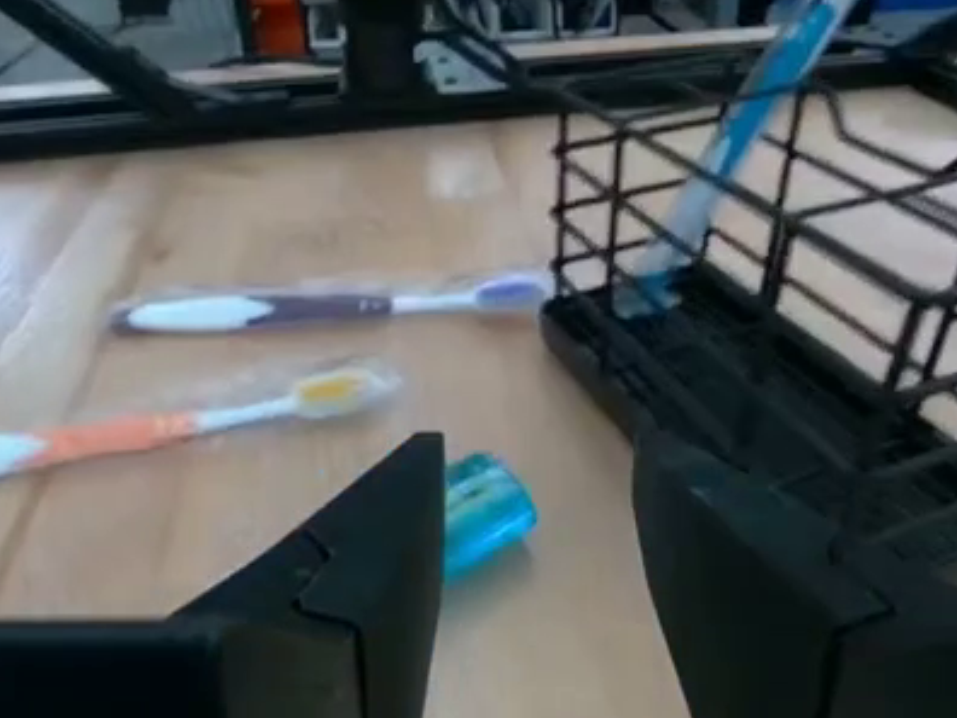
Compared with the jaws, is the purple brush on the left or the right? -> Left.
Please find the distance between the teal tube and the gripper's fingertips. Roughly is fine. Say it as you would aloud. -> Eleven centimetres.
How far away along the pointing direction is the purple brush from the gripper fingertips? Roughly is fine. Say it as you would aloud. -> Twenty-two centimetres.
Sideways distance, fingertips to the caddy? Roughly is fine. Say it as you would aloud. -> Right: thirteen centimetres.
